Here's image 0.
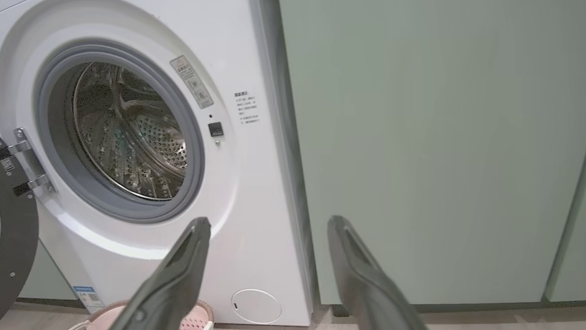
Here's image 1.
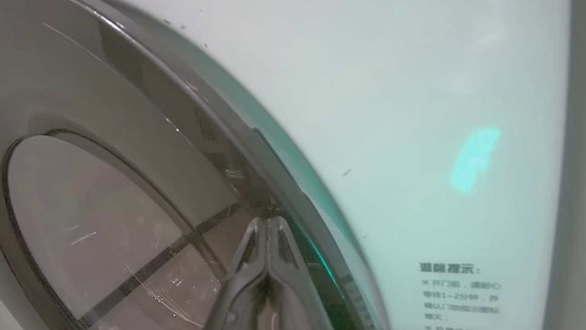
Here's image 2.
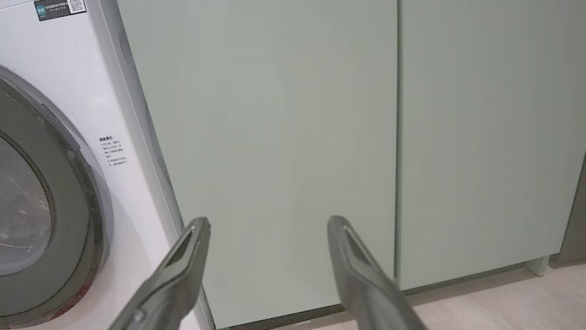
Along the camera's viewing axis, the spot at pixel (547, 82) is 605 millimeters out.
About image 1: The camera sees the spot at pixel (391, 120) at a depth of 127 millimeters.
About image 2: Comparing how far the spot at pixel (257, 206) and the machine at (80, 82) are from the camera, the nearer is the machine at (80, 82).
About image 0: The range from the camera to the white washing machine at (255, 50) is 431 millimeters.
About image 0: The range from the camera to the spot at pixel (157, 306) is 67 millimeters.
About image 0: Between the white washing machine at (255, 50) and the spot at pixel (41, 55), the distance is 379 millimeters.
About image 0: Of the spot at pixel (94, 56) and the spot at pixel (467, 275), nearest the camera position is the spot at pixel (94, 56).
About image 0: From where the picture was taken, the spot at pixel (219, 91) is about 454 millimeters away.
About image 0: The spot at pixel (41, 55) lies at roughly 484 millimeters from the camera.
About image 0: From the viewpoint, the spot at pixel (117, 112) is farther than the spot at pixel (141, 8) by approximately 308 millimeters.
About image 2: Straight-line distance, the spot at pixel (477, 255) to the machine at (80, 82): 858 millimeters.
